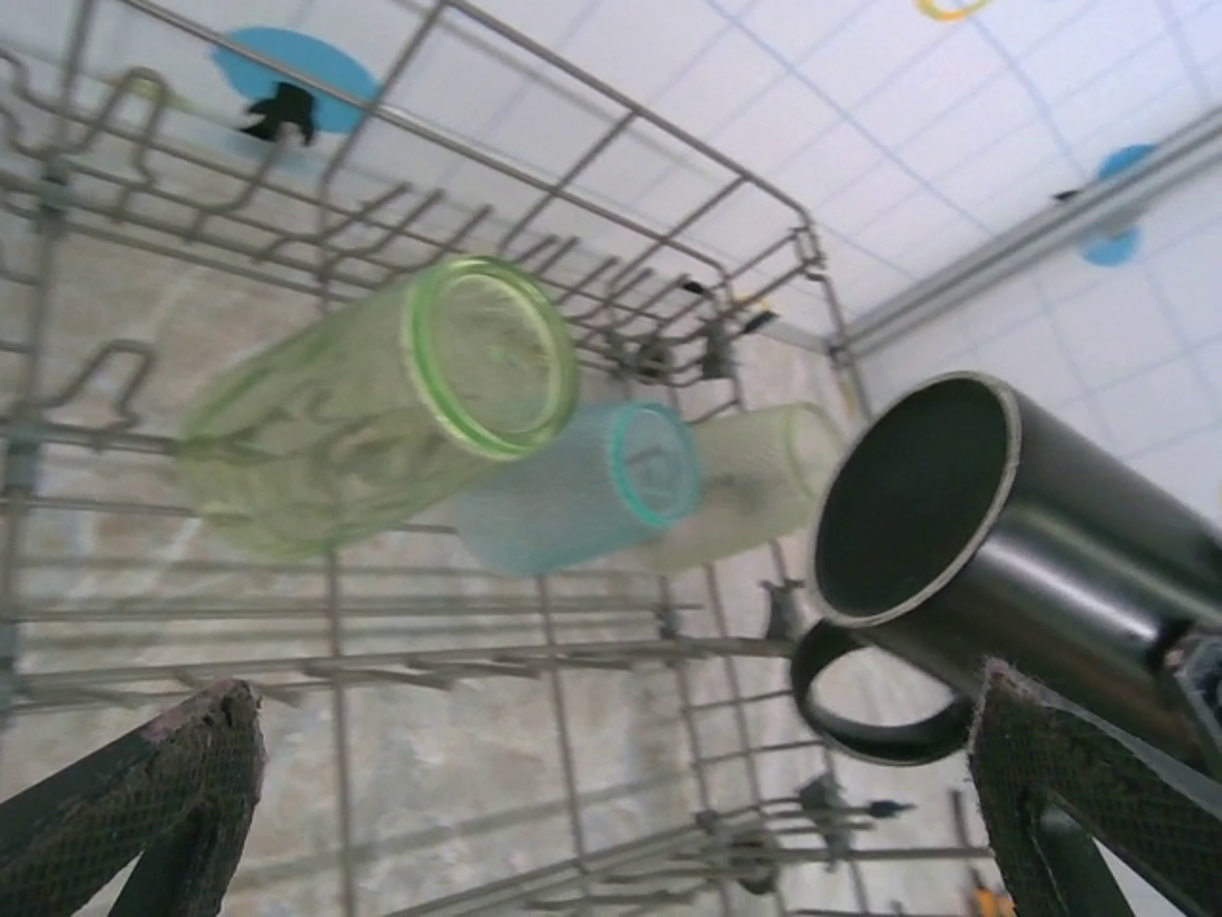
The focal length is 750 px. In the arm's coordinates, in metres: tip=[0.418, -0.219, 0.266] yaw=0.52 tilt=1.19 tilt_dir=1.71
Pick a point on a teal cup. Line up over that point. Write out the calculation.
Teal cup: pixel (573, 501)
Going straight down, the gripper lands at: (127, 850)
Error right in the image ≈ 0.102 m
Error up in the image ≈ 0.127 m
Image right, in the arm's axes = (cos(yaw), sin(yaw)) = (cos(0.52), sin(0.52)) = (0.868, 0.497)
Image up, in the arm's axes = (-sin(yaw), cos(yaw)) = (-0.497, 0.868)
Move = error right × image right + error up × image up = 0.102 × (0.868, 0.497) + 0.127 × (-0.497, 0.868) = (0.025, 0.161) m
Target = tip + move = (0.418, -0.219) + (0.025, 0.161) = (0.443, -0.058) m
Distance to move = √(0.025² + 0.161²) = 0.163 m
Lined up already (within 0.02 m)? 0.163 ≥ 0.02, so no
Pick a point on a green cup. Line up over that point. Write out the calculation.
Green cup: pixel (382, 411)
Going straight down, the gripper lands at: (127, 850)
Error right in the image ≈ -0.002 m
Error up in the image ≈ 0.100 m
Image right, in the arm's axes = (cos(yaw), sin(yaw)) = (cos(0.52), sin(0.52)) = (0.868, 0.497)
Image up, in the arm's axes = (-sin(yaw), cos(yaw)) = (-0.497, 0.868)
Move = error right × image right + error up × image up = -0.002 × (0.868, 0.497) + 0.100 × (-0.497, 0.868) = (-0.051, 0.086) m
Target = tip + move = (0.418, -0.219) + (-0.051, 0.086) = (0.367, -0.133) m
Distance to move = √((-0.051)² + 0.086²) = 0.100 m
Lined up already (within 0.02 m)? 0.100 ≥ 0.02, so no
